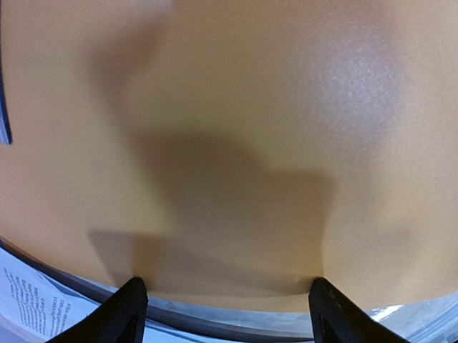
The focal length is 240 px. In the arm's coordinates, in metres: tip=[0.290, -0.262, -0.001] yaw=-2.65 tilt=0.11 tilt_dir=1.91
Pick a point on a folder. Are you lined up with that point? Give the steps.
Folder: at (236, 121)
Where the gripper would land: (228, 291)
Offset right in the picture ≈ 0.002 m
Offset up in the picture ≈ 0.073 m
Picture right, in the arm's axes = (cos(yaw), sin(yaw)) = (cos(-2.65), sin(-2.65)) = (-0.882, -0.472)
Picture up, in the arm's axes = (-sin(yaw), cos(yaw)) = (0.472, -0.882)
Move = offset right × picture right + offset up × picture up = 0.002 × (-0.882, -0.472) + 0.073 × (0.472, -0.882) = (0.033, -0.065) m
Goal = tip + move = (0.290, -0.262) + (0.033, -0.065) = (0.323, -0.327) m
Length of the move = √(0.033² + (-0.065)²) = 0.073 m
Lined up (within 0.02 m)? 0.073 ≥ 0.02, so no
